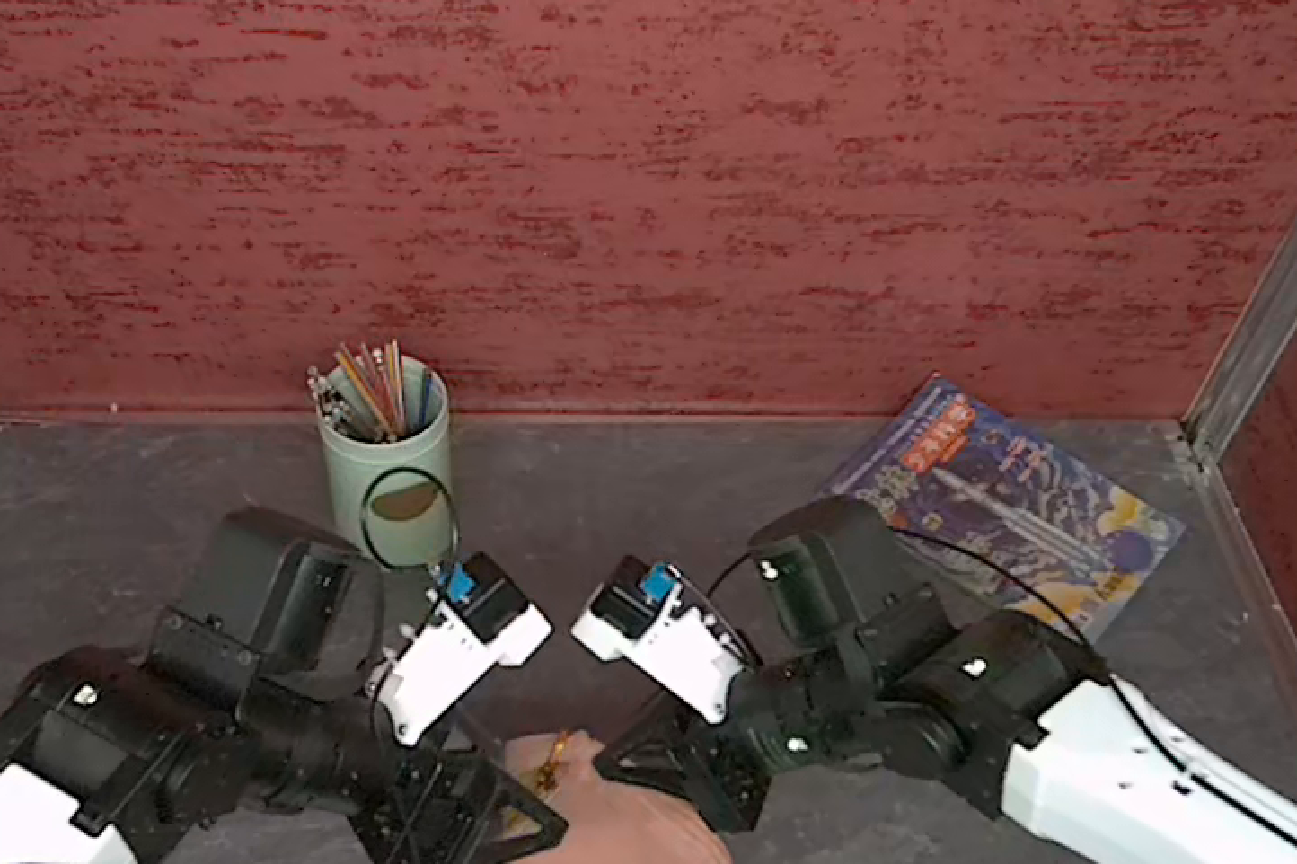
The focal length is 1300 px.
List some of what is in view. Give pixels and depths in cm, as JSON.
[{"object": "coloured pencils bundle", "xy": [363, 381], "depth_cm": 106.5}]
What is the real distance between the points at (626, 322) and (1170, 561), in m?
0.52
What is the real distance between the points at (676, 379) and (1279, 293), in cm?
52.5
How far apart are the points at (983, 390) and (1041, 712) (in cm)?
75.2
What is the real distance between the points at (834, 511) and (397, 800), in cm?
25.0
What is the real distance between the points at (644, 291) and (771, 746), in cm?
58.5
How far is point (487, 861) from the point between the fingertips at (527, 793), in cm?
6.8
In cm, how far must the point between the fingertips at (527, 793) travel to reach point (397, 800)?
10.4
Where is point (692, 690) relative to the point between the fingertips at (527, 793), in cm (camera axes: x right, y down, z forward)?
8.7, -5.7, -1.5
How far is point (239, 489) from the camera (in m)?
1.18
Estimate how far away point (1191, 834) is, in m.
0.50
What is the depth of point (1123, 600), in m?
1.10
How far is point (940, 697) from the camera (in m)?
0.56
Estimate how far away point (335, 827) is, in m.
0.97
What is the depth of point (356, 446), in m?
1.01
